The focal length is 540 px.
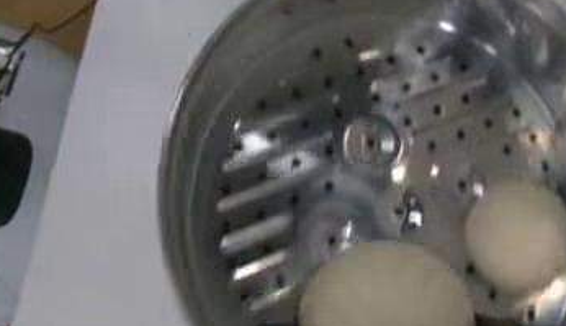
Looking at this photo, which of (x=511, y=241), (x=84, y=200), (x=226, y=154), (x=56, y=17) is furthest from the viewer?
(x=56, y=17)

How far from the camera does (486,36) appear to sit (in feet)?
1.22

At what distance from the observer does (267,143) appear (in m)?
0.38

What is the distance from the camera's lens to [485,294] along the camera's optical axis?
354mm

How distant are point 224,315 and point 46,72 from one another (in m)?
0.89

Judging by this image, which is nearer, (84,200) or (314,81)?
(314,81)

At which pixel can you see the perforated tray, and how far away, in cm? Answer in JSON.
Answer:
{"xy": [341, 115], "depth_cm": 38.4}

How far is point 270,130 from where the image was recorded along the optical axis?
14.97 inches

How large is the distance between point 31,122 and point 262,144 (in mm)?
803

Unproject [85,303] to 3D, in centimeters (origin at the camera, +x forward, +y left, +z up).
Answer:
(49.6, 17.0, -12.4)

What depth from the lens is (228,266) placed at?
1.168 feet

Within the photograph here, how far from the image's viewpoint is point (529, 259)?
319 mm

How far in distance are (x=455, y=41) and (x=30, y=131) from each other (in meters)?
0.87

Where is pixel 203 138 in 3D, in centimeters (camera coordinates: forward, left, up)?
(36.1, 4.9, 1.5)

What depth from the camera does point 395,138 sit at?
0.38 m

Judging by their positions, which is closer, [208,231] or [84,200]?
[208,231]

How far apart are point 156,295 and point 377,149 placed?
25.1cm

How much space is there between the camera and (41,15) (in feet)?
4.45
